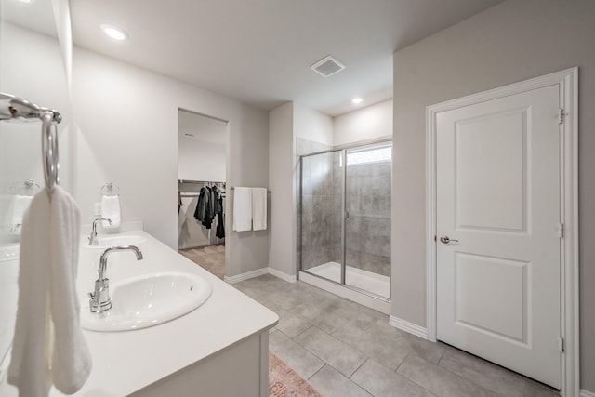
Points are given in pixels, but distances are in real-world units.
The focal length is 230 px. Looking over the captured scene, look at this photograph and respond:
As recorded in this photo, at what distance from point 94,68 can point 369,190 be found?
11.4 ft

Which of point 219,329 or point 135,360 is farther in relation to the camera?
point 219,329

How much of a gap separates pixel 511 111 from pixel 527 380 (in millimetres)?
1798

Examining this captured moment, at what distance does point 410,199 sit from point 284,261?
1986 mm

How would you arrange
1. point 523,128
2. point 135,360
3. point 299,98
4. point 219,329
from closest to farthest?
point 135,360 → point 219,329 → point 523,128 → point 299,98

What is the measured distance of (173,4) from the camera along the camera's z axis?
5.39 ft

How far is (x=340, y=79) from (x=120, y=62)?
91.1 inches

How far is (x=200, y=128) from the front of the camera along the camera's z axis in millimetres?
4348

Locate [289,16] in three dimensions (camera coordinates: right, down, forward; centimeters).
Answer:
(-6, -141, 175)

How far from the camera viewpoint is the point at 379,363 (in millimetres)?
1638

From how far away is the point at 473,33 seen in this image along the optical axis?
5.62 ft

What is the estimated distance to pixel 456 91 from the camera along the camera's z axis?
179 centimetres

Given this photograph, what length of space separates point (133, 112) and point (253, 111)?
1533mm

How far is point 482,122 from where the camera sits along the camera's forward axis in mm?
1670

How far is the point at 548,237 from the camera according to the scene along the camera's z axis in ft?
4.72

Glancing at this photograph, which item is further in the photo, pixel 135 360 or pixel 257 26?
pixel 257 26

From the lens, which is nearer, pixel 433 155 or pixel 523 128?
pixel 523 128

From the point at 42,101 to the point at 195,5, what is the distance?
132cm

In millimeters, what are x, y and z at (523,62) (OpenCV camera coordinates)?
(1523, -913, 1524)

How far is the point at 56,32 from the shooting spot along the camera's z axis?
1.08 meters

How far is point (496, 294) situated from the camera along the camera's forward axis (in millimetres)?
1622

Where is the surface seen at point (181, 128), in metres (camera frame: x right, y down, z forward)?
(-2.21, -1.33, 4.33)

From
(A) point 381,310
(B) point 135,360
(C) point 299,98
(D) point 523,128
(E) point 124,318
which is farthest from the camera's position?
(C) point 299,98
